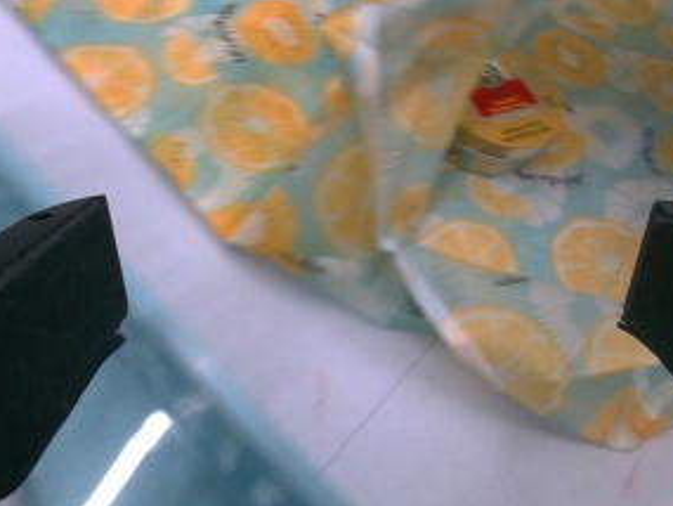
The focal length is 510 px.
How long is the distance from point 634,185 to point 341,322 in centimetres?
17.9

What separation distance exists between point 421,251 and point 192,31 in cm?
16.9

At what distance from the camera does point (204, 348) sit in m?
0.197

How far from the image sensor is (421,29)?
180mm

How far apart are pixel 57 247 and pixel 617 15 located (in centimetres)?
38.6

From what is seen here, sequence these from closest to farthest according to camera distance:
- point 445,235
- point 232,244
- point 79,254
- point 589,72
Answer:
point 79,254 < point 232,244 < point 445,235 < point 589,72

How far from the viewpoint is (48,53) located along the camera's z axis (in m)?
0.248

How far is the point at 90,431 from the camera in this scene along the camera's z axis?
0.173m

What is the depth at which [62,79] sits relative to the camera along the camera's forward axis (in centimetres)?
24.4

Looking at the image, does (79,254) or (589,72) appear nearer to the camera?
(79,254)

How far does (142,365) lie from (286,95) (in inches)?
5.69

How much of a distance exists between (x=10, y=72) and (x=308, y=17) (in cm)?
15.2

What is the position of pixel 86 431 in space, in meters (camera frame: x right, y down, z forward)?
(-0.085, 0.061, 0.172)

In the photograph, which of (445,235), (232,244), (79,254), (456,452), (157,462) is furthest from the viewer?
(445,235)

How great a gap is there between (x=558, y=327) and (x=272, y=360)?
10.8 centimetres

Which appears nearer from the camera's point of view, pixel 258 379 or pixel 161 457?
pixel 161 457

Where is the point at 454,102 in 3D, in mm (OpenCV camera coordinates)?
(46, -58, 200)

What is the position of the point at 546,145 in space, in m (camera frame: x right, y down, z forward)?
(0.103, -0.053, 0.251)

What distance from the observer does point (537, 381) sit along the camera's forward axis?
18.6 cm

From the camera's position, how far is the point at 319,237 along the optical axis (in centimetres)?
20.0

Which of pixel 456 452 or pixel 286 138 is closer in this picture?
pixel 456 452

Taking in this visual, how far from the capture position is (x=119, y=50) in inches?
9.86

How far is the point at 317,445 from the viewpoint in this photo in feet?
0.614
